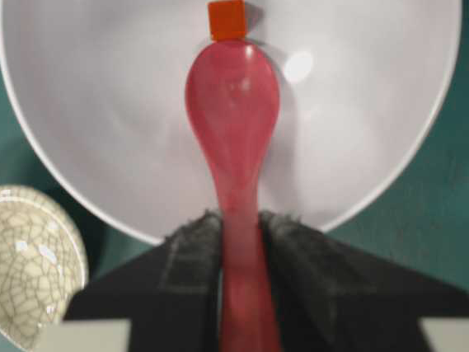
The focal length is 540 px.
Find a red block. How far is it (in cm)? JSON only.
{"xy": [227, 18], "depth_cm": 21.9}
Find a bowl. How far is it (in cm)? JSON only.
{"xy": [91, 114], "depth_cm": 21.7}
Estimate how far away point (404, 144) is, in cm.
18.4
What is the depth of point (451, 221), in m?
0.258
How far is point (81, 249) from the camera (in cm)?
24.8
